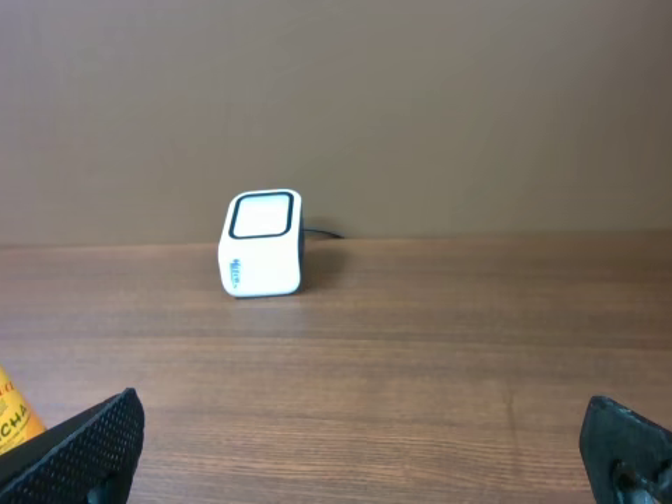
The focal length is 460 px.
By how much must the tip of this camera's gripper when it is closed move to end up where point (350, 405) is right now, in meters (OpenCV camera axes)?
(0.007, 0.085, 0.259)

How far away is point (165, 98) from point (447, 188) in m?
0.386

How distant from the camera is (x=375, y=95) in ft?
1.829

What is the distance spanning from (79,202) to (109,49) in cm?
23.2

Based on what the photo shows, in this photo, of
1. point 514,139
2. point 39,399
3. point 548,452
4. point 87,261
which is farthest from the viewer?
point 87,261

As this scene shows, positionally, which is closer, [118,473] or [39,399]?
[118,473]

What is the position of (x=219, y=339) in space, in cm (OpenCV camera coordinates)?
(-11.4, 8.6, 45.6)

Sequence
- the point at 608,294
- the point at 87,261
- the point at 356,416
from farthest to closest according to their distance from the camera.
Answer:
1. the point at 87,261
2. the point at 608,294
3. the point at 356,416

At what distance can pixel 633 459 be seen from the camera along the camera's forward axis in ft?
0.243

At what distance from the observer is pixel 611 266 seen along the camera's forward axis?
50.3 cm

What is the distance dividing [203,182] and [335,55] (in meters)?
0.253

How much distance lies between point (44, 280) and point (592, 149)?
0.729 meters

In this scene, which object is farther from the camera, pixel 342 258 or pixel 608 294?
pixel 342 258

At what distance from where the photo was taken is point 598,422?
0.086 metres

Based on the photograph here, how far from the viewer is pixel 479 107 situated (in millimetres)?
543

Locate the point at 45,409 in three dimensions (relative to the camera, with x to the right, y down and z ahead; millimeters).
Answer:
(-241, 131, 390)

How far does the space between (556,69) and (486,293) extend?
27.6 cm

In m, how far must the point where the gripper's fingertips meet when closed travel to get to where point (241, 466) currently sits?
0.256

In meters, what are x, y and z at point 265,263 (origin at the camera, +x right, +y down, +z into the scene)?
(-0.076, 0.013, 0.503)

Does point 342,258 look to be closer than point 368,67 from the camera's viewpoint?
No

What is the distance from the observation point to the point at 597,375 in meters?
0.352

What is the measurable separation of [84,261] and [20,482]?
681 mm

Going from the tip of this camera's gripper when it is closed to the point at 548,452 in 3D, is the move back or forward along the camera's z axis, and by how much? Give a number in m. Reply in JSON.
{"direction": "forward", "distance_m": 0.199}

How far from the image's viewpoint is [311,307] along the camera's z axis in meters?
0.493

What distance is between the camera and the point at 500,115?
21.39 inches

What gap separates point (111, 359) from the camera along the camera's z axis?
0.444 m

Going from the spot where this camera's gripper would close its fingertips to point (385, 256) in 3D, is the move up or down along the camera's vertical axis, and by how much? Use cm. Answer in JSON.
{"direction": "up", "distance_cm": 2.8}
